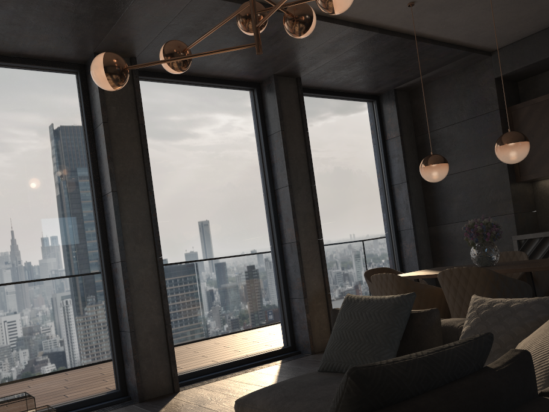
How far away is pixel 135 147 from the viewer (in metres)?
4.77

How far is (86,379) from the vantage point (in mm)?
4431

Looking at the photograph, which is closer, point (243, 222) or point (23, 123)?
point (23, 123)

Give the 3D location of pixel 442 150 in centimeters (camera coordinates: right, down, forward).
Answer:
(211, -69, 677)

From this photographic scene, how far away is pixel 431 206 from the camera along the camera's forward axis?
6.93 m

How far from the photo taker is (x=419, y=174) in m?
7.04

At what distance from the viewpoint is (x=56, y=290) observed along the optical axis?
4421mm

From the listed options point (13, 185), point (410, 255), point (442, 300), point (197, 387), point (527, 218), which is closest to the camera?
point (442, 300)

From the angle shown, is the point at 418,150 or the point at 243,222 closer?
the point at 243,222

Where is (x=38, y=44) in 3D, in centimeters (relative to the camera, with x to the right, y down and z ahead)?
(-189, -129, 439)

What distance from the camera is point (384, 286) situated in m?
3.94

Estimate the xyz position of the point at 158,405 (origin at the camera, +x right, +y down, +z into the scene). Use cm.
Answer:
(-94, 161, 420)

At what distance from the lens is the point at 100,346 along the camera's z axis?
4550 millimetres

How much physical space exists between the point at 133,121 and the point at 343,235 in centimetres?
287

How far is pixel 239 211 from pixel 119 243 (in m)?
1.49

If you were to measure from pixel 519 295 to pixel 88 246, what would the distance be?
3.45 metres

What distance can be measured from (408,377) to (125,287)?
11.9 ft

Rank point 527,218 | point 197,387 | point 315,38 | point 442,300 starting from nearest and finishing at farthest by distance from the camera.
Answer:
point 442,300, point 197,387, point 315,38, point 527,218

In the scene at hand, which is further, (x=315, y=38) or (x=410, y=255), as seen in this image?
(x=410, y=255)

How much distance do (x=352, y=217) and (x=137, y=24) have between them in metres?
3.43

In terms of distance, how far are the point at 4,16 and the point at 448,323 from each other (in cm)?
362

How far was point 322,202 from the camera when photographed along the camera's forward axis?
6.32 metres

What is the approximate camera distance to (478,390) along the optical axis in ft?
4.16
